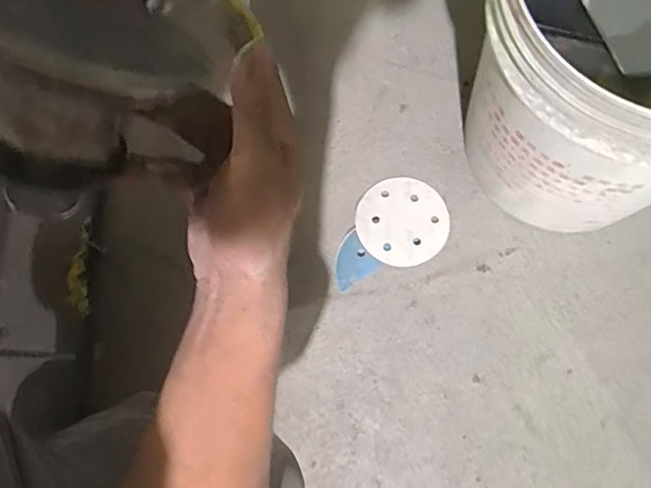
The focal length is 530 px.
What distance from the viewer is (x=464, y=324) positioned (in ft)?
2.168

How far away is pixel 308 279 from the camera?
692 mm

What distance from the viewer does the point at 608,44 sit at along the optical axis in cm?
48.5

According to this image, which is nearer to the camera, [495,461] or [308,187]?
[495,461]

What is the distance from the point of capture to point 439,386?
2.136ft

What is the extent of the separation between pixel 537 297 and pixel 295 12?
0.518m

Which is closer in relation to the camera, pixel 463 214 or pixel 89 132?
pixel 89 132

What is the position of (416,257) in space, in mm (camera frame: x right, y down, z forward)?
(117, 16, 677)

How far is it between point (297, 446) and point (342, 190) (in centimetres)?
32.0

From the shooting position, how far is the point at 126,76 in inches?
8.70

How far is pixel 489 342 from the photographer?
0.653 metres

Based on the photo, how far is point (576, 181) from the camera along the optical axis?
486 mm

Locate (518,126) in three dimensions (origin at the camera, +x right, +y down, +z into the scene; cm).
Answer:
(17.9, -10.9, 47.8)

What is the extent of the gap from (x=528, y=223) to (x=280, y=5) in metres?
0.469

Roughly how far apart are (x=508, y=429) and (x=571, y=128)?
388mm

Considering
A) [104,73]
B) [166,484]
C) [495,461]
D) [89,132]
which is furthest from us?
[495,461]

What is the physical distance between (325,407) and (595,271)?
14.76 inches

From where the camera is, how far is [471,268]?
2.204ft

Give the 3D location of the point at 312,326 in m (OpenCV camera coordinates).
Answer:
(-0.015, 0.102, 0.681)

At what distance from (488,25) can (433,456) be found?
48.0 centimetres

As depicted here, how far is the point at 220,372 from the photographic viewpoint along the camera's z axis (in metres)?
0.285

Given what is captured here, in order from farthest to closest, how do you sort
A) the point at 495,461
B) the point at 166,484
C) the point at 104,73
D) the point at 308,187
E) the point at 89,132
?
1. the point at 308,187
2. the point at 495,461
3. the point at 166,484
4. the point at 89,132
5. the point at 104,73

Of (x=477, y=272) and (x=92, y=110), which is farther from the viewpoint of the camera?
(x=477, y=272)
